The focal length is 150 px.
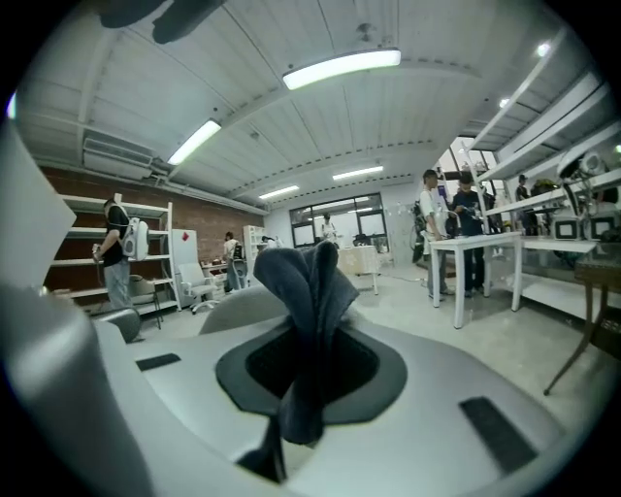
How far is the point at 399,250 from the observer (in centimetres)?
425.8

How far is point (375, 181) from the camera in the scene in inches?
177.41

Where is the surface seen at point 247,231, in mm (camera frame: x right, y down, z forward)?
(-2289, -375, 4711)

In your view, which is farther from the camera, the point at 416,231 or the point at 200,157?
the point at 200,157

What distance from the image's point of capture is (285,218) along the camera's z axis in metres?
5.378

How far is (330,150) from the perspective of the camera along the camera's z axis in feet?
9.575

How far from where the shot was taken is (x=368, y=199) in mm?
4649

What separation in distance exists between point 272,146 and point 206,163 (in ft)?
4.930

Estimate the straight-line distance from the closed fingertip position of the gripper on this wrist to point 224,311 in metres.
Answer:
0.163

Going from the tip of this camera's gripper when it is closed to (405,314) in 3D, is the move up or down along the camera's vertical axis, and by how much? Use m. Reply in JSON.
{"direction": "down", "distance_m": 0.800}

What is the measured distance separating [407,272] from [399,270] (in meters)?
0.325

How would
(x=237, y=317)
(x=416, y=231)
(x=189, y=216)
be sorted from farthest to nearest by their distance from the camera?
1. (x=189, y=216)
2. (x=416, y=231)
3. (x=237, y=317)

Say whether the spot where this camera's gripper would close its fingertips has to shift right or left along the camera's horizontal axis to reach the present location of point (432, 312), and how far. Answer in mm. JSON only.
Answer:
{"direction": "right", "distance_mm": 1362}

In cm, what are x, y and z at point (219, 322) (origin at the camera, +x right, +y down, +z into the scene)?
(-14.5, 12.2, 18.3)

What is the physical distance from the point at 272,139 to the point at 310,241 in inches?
139.51

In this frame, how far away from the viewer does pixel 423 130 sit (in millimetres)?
2126

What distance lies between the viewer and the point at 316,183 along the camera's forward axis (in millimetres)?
4478

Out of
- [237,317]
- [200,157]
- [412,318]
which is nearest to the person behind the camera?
[237,317]

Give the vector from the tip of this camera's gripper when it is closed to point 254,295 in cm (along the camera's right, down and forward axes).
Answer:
(-7.8, 2.2, 8.4)

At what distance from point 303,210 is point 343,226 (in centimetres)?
155.4

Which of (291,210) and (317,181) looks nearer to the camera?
(317,181)

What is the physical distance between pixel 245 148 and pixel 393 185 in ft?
14.382

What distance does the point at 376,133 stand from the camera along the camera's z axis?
2369 mm

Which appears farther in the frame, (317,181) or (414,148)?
(317,181)

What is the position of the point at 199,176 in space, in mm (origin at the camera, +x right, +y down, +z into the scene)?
(-2818, -1615, 2834)

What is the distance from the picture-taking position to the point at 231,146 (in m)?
2.229

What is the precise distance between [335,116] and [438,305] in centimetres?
311.4
